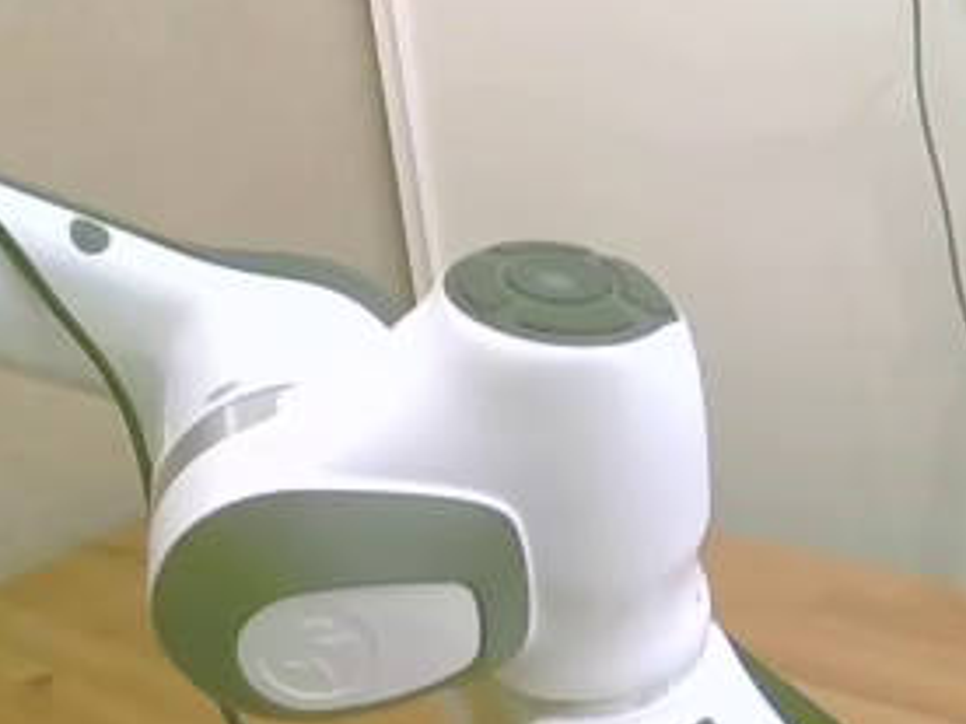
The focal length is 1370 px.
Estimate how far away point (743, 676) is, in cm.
45.9
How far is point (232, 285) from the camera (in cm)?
48.2
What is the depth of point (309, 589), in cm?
38.0
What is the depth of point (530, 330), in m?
0.39
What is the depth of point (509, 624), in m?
0.40
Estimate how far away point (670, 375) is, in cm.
40.0
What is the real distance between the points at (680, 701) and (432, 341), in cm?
15.1
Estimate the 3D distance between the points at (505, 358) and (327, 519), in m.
0.07
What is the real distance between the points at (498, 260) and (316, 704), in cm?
14.1
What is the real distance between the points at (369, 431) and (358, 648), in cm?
6.2
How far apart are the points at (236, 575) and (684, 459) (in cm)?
13.5
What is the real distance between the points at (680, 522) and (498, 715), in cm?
9.7
